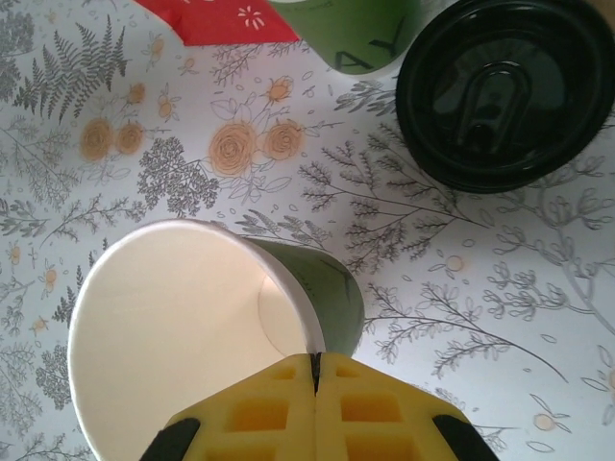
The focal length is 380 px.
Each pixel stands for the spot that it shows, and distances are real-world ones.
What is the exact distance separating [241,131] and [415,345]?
189 mm

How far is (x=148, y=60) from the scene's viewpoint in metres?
0.322

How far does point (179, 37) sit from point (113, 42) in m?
0.078

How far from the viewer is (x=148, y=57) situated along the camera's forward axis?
0.322m

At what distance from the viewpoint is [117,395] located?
12.8 cm

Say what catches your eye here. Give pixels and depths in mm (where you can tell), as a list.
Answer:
- black lid (504,91): 188 mm
- cup wall (327,288)

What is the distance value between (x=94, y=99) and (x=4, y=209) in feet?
0.499

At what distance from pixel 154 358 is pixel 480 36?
0.209 m

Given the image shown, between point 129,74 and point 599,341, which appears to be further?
point 129,74

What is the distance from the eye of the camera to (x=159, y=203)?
299 millimetres

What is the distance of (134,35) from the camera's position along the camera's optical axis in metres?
0.333

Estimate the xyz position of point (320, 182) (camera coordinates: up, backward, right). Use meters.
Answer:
(0.031, -0.249, 0.007)

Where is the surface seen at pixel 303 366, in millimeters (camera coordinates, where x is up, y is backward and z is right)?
(-30, -82, -2)

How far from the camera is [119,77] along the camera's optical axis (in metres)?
0.333

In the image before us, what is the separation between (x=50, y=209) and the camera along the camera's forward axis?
348mm

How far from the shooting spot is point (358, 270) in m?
0.233

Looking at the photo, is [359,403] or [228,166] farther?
[228,166]

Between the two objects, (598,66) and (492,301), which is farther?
(492,301)
